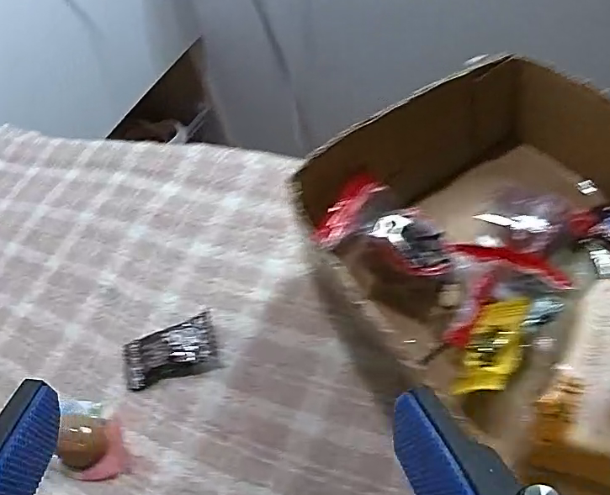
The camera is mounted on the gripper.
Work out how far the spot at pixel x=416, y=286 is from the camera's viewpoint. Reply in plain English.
The spot at pixel x=416, y=286 lies at roughly 9 in from the camera.

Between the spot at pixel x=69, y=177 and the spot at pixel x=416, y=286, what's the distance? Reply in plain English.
The vector from the spot at pixel x=69, y=177 to the spot at pixel x=416, y=286 has a length of 11 in.

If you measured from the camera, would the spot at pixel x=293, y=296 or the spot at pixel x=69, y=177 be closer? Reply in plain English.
Between the spot at pixel x=293, y=296 and the spot at pixel x=69, y=177, the one that comes first in depth is the spot at pixel x=293, y=296.

